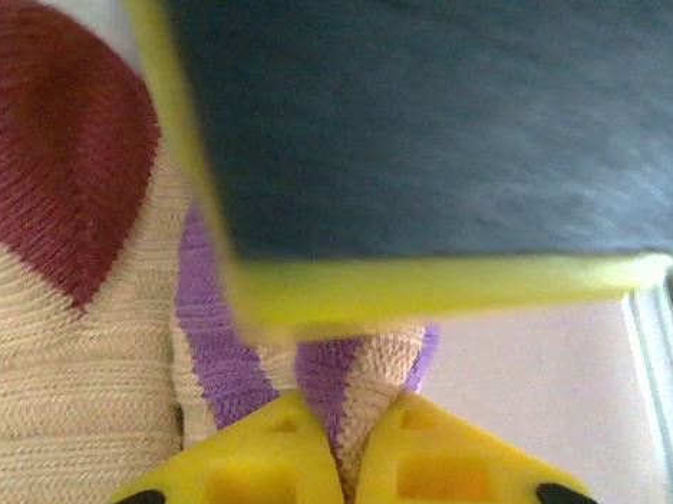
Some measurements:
farther from camera (the spot at (78, 164) vs the spot at (164, 181))	the spot at (164, 181)
far object the spot at (490, 461) vs the tan sock at (12, 349)	the tan sock at (12, 349)
farther from viewpoint the spot at (520, 463) vs the spot at (619, 494)	the spot at (619, 494)
the tan sock at (12, 349) distance from the spot at (78, 164)	4 centimeters
range to the spot at (152, 309)	11 centimeters
the spot at (459, 441) z-depth	8 centimeters
